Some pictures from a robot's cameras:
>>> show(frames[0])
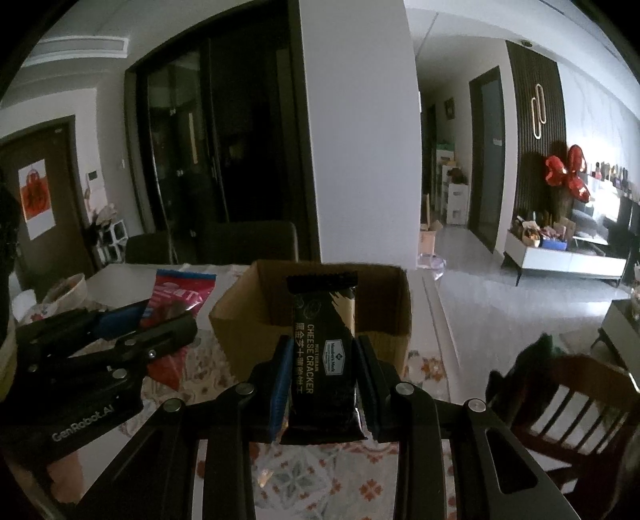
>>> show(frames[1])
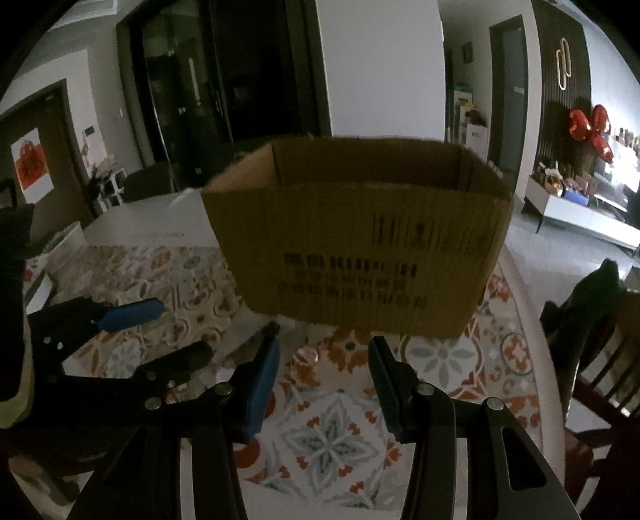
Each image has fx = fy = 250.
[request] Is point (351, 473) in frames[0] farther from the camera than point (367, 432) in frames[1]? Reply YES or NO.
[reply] YES.
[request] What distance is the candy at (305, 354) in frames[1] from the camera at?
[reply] 21 cm.
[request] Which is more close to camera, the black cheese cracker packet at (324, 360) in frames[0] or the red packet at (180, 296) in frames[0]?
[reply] The black cheese cracker packet.
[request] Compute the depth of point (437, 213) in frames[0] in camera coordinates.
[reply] 333 cm.
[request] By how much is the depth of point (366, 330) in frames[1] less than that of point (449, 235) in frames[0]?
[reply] 256 cm.
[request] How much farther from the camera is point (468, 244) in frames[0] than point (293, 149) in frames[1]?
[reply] 226 cm.
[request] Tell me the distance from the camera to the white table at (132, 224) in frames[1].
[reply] 57 cm.
